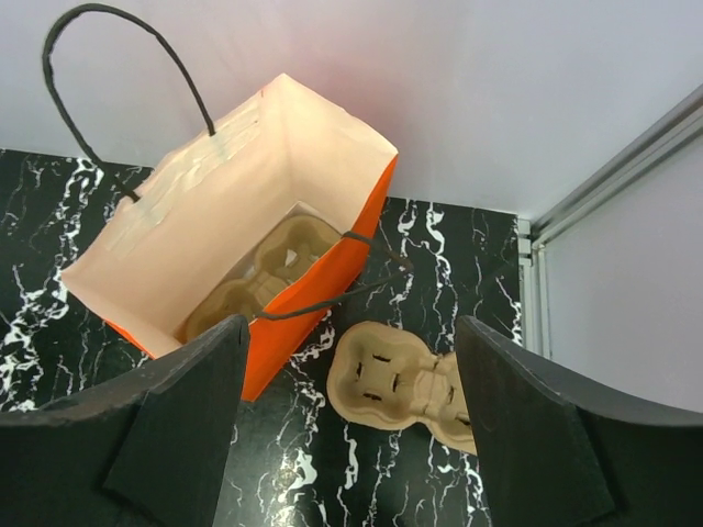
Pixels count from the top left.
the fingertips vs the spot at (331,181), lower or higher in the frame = lower
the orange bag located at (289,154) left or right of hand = left
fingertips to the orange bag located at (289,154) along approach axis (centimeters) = 27
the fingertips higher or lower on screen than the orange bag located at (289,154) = lower
